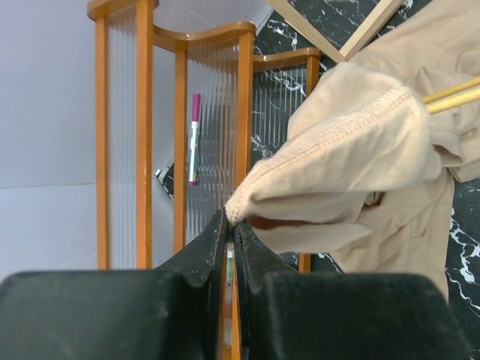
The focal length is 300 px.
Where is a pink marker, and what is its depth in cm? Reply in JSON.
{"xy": [196, 106], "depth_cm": 44.7}
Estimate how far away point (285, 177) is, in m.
0.129
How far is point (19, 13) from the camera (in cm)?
35.7
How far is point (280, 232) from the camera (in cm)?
16.4
